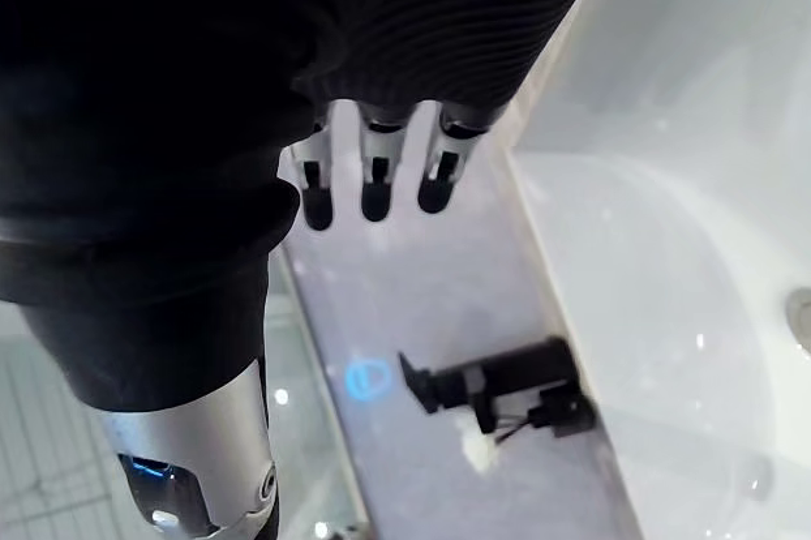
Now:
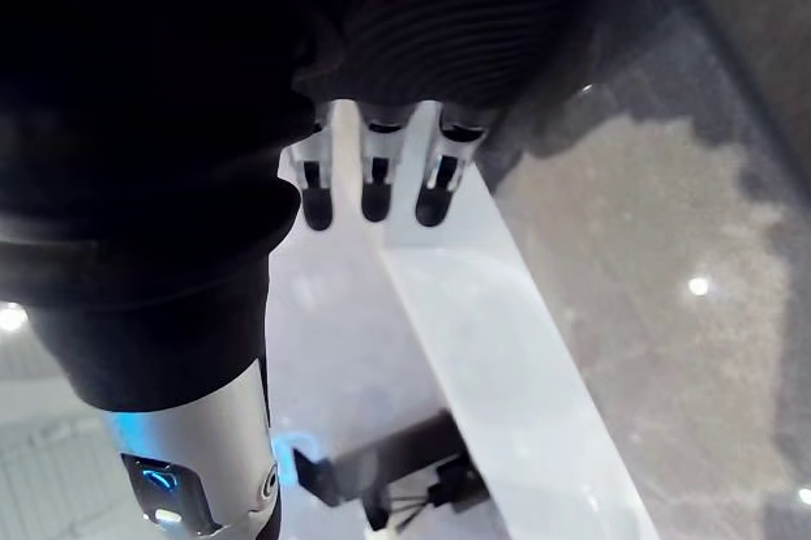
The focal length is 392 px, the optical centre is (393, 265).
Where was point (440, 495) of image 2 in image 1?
[541, 417]
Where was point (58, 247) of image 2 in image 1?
on the gripper
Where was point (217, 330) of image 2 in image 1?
on the gripper
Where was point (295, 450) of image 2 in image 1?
[401, 356]
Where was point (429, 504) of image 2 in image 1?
[529, 424]
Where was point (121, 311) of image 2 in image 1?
on the gripper
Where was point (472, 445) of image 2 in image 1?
[587, 371]
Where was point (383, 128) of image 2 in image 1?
on the gripper
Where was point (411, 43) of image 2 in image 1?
on the gripper
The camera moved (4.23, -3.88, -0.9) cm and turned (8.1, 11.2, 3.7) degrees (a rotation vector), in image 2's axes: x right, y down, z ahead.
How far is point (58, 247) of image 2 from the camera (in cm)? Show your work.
Same point in image 1: it moves with the camera, so can't triangulate
Depth ≈ 4.1 cm
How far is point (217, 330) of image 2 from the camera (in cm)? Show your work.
Same point in image 1: it moves with the camera, so can't triangulate
Depth ≈ 5.9 cm
